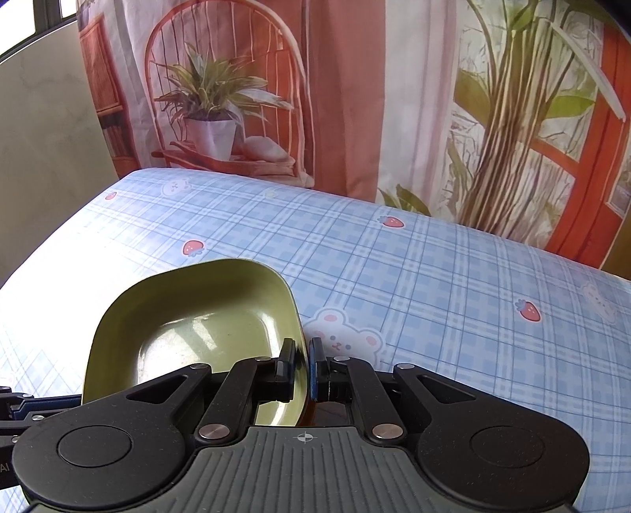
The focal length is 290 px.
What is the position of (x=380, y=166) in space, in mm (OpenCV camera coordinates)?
(122, -168, 424)

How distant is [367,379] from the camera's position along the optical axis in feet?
0.274

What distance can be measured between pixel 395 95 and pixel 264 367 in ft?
1.273

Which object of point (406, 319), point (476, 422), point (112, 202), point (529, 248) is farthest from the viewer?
point (112, 202)

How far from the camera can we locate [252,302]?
19.3 centimetres

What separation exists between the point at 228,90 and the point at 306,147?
7.06 inches

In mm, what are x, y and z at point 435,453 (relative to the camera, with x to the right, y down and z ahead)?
(26, 35, 46)

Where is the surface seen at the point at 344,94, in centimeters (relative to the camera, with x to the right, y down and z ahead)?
(6.1, -26.1, 36.6)

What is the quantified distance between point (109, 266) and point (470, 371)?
1.289 ft

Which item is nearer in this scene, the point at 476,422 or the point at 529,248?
the point at 476,422

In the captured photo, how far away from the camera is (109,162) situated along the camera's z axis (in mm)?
821

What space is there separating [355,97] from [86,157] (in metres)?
0.996

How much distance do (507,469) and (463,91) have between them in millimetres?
399

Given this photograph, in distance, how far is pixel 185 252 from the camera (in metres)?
0.313

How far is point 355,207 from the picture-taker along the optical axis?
362mm

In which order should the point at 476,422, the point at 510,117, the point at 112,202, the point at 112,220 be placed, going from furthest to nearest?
the point at 112,202
the point at 112,220
the point at 510,117
the point at 476,422

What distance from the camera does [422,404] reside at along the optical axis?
0.066 m

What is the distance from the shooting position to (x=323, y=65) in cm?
34.2

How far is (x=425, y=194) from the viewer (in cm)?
41.6

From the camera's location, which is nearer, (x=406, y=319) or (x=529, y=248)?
(x=406, y=319)

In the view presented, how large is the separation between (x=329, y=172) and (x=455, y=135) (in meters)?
0.223

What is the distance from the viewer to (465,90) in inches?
10.87

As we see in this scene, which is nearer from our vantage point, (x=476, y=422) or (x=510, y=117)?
(x=476, y=422)
